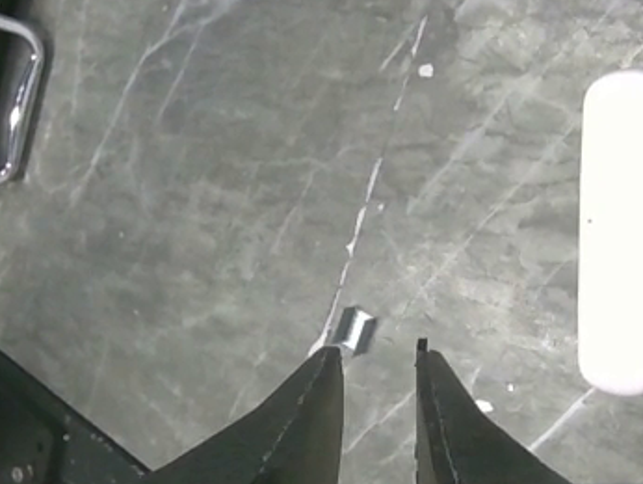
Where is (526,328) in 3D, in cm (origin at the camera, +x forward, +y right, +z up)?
(28.4, 8.2, -3.5)

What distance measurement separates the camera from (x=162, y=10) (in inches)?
15.84

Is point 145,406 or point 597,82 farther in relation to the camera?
point 145,406

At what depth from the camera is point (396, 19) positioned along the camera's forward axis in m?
0.317

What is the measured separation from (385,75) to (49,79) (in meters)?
0.239

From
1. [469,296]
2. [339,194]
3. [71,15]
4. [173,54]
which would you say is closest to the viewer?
[469,296]

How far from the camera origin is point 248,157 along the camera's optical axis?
1.211 feet

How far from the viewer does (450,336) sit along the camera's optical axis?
30.4 centimetres

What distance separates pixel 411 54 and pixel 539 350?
13.5 cm

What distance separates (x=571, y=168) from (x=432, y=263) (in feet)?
0.234

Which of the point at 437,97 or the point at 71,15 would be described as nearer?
the point at 437,97

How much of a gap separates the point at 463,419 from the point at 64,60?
0.413 m

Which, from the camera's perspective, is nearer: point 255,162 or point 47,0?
point 255,162

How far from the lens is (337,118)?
337 millimetres

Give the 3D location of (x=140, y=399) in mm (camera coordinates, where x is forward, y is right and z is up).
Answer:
(425, -102, -90)

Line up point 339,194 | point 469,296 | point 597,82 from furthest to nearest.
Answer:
point 339,194
point 469,296
point 597,82

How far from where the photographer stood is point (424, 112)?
30.9cm

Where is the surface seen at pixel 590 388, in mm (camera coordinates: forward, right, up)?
(269, 103, -56)

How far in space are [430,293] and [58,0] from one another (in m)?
0.296

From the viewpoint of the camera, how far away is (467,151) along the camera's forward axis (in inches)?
11.73

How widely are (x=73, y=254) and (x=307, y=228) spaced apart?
0.177 metres

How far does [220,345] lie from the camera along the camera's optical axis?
385mm

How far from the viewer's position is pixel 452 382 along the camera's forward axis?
0.388ft
